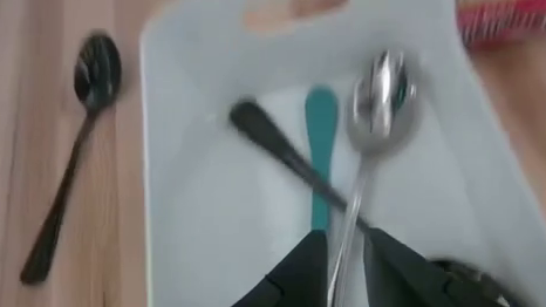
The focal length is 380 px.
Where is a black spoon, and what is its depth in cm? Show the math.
Location: (97, 72)
Endpoints: (43, 280), (108, 36)
Size in pixels = √((108 - 43)² + (280 - 36)²) = 253 px
Physical size ≈ 16.4 cm
Depth = focal length · physical size / size in pixels = 380 · 16.4 / 253 = 24.6 cm
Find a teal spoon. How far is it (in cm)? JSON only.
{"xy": [321, 108], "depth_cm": 23.0}
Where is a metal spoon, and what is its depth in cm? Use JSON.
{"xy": [381, 107], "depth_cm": 21.2}
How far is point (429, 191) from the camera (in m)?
0.20
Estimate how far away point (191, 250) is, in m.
0.21
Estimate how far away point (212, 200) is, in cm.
22.4
